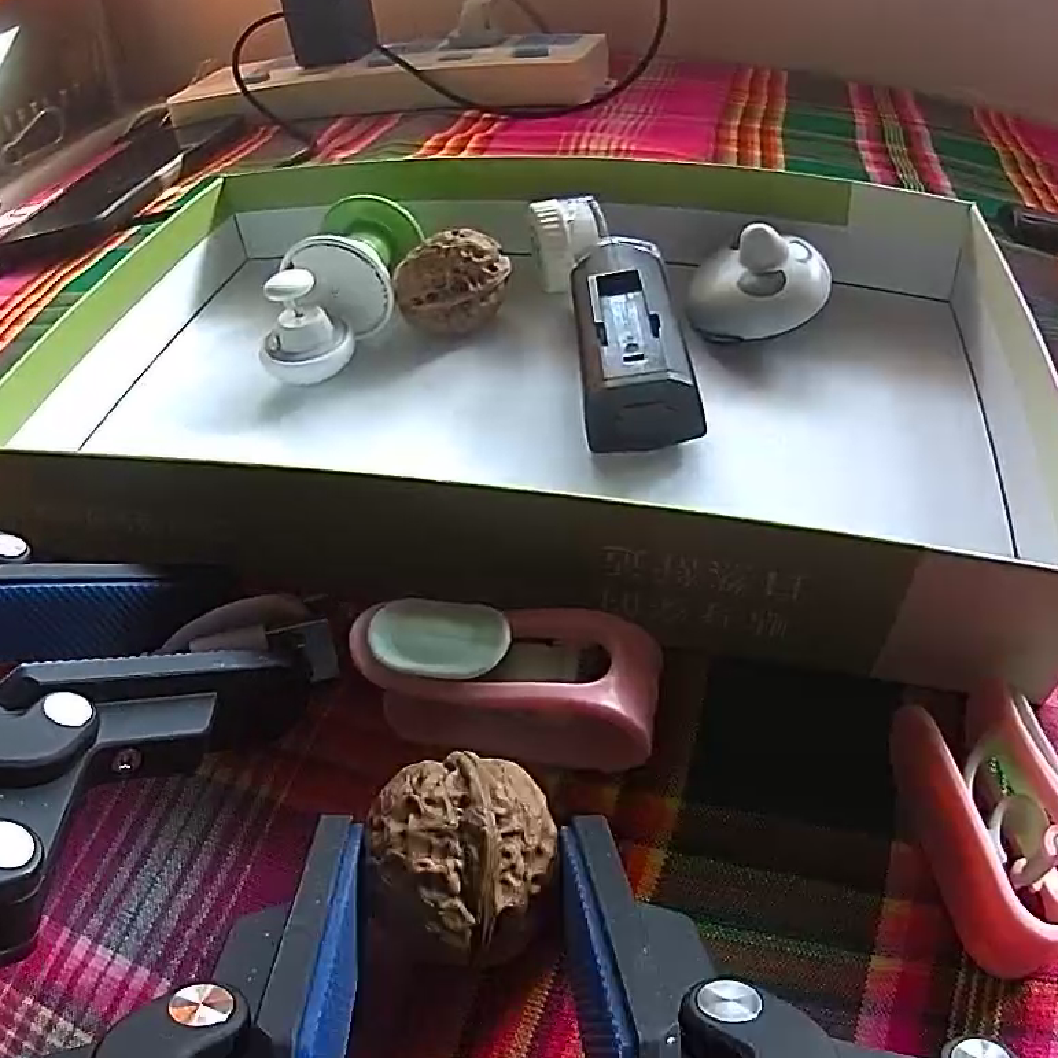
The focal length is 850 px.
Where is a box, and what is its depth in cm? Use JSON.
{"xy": [460, 535], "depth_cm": 14.2}
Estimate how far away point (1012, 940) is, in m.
0.10
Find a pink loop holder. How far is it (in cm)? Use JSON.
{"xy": [1007, 837], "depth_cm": 10.7}
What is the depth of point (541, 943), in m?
0.12
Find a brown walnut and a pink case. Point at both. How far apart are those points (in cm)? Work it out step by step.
Brown walnut: at (460, 878), depth ≈ 10.8 cm
Pink case: at (515, 666), depth ≈ 13.1 cm
Gap in the image plane ≈ 2.8 cm
Depth gap = 13.1 - 10.8 = 2.3 cm
Straight-line distance = sqrt(gap in the image plane^2 + depth gap^2) = sqrt(2.8^2 + 2.3^2) = 3.6 cm
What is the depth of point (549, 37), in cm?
38.0
